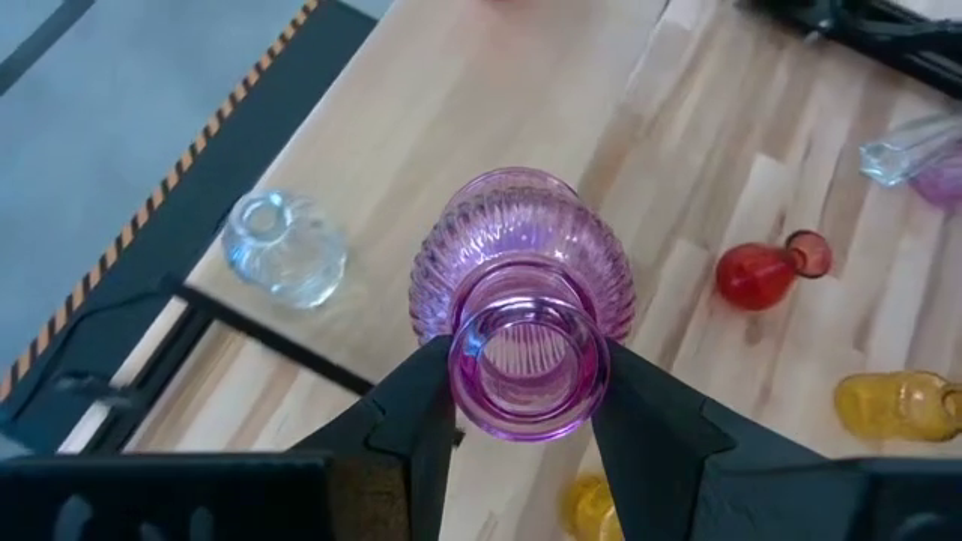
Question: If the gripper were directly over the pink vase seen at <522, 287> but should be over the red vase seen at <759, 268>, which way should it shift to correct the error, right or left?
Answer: right

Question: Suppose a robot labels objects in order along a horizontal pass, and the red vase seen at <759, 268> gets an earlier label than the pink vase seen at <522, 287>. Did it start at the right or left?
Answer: right

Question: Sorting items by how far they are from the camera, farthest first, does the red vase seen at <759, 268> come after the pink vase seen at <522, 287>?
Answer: no

